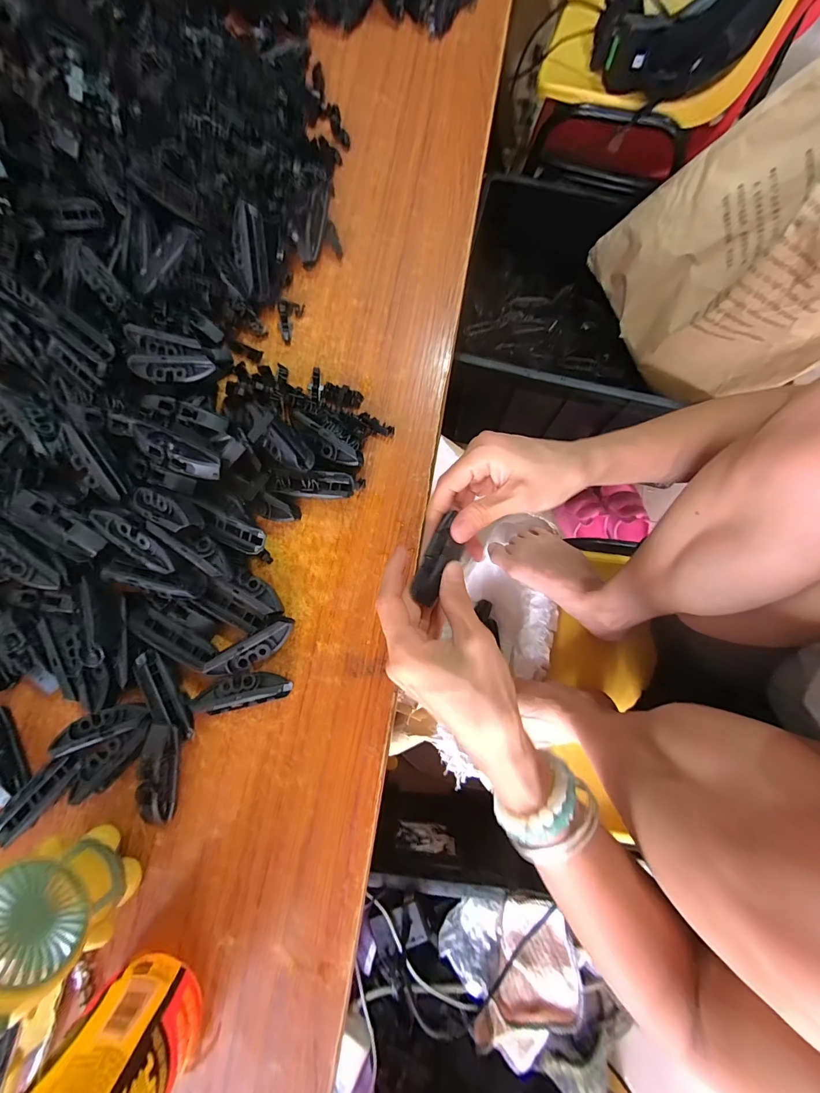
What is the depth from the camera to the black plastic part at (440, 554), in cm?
26.8
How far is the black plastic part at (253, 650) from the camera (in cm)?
29.4
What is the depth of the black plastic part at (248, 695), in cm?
28.8
